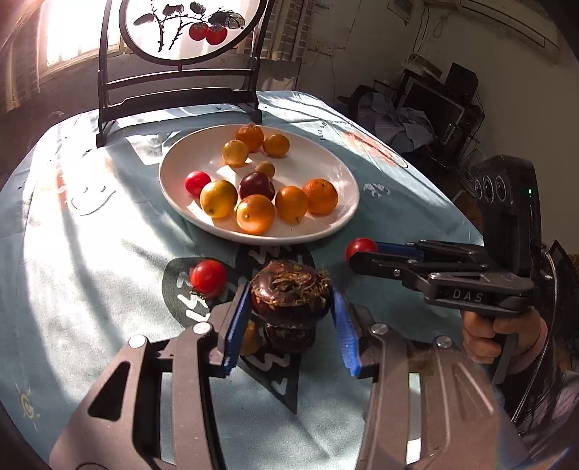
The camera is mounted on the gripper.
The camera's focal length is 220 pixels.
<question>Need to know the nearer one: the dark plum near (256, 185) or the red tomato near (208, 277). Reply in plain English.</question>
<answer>That's the red tomato.</answer>
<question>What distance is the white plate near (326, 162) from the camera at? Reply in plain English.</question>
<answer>Close to 340 mm.</answer>
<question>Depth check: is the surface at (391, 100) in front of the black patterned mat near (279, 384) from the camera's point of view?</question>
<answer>Nope.</answer>
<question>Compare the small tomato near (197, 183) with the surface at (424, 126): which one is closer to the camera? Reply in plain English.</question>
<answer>Looks like the small tomato near (197, 183).</answer>
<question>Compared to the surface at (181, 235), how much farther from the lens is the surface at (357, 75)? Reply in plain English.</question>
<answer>I'd say 931 mm.</answer>
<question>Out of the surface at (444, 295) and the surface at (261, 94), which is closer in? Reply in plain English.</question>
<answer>The surface at (444, 295) is closer.</answer>
